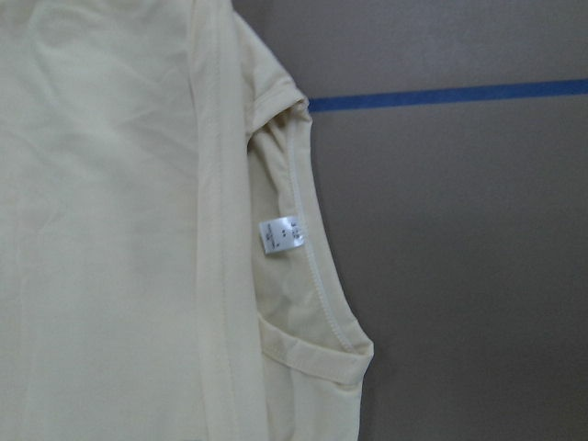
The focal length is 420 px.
**Under 68 centimetres from the camera, the point at x=5, y=130?**
Yes

**Depth difference? the point at x=138, y=35 vs. the point at x=545, y=391. Answer in cm. Number only.**
5.9

**What's the distance to the point at x=50, y=135 from the camera position (cm)? Number only.**
30.6

**Guess how far the point at x=559, y=231 is from the lens. Answer in cm. Number only.**
25.9

**Give an estimate of the distance between the point at x=477, y=52 and the point at x=64, y=198. Answer in cm. Number only.**
30.1

**Give an estimate of the distance between the point at x=5, y=130 and the point at x=559, y=231. Answer in cm. Number only.**
38.4

